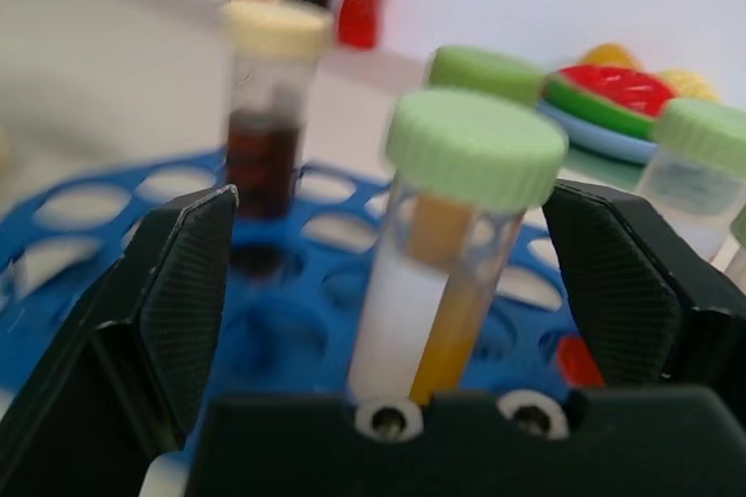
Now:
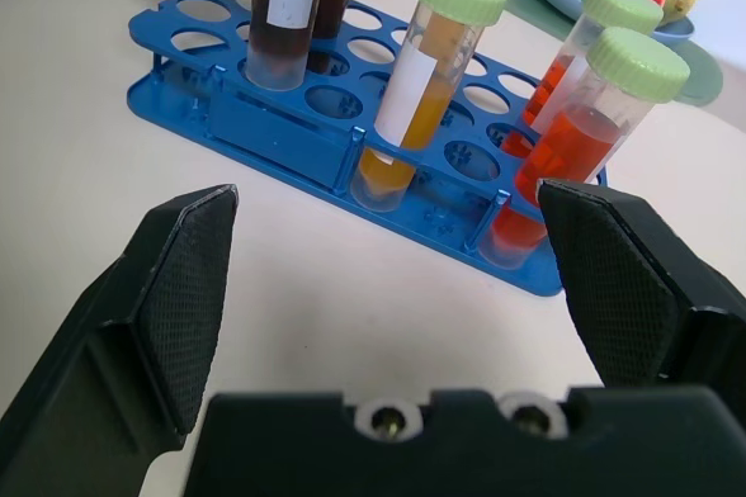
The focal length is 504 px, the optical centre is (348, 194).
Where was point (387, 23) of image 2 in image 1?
[361, 185]
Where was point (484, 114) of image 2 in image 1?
[530, 314]
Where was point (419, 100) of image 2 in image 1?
[422, 346]
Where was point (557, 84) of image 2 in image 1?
hidden
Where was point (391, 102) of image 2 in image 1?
[373, 352]
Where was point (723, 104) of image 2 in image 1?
out of view
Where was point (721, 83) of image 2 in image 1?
out of view
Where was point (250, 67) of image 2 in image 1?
hidden
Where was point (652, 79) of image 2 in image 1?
out of view
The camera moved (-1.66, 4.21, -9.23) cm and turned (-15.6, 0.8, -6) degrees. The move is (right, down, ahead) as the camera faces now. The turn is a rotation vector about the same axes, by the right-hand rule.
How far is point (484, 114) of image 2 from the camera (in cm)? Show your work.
Same point in image 1: (530, 314)
Lens distortion: small
With the camera's turn undone = (530, 314) rotated by (15.6, -0.8, 6) degrees = (511, 192)
Disparity in y = 192 - 114 = 78 px
Pixels from centre = 192 - 194 = -2 px
Depth = (focal length * move down - pixels from centre * move ahead) / disparity = (504 * 4.21 - (-2) * (-9.23)) / 78 = (2121.84 - 18.46) / 78 = 2103.38 / 78 = 27.0 cm
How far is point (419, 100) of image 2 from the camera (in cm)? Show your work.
Same point in image 1: (422, 346)
Lens distortion: small
With the camera's turn undone = (422, 346) rotated by (15.6, -0.8, 6) degrees = (403, 211)
Disparity in y = 211 - 100 = 111 px
Pixels from centre = 211 - 194 = 17 px
Depth = (focal length * move down - pixels from centre * move ahead) / disparity = (504 * 4.21 - 17 * (-9.23)) / 111 = (2121.84 - (-156.91)) / 111 = 2278.75 / 111 = 20.5 cm
